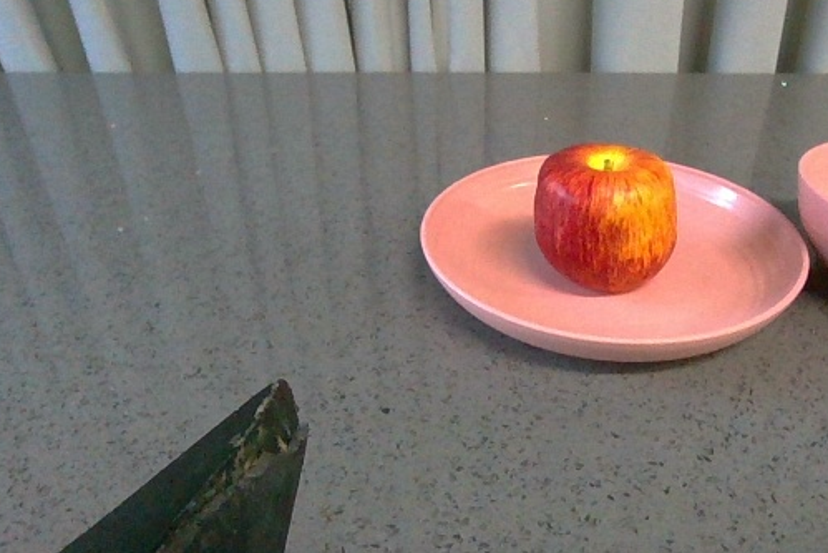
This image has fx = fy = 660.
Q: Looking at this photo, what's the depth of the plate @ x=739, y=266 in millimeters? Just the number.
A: 354
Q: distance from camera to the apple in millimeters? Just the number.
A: 298
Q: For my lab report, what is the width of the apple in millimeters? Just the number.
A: 67
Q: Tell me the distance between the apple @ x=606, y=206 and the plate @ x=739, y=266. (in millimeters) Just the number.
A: 102
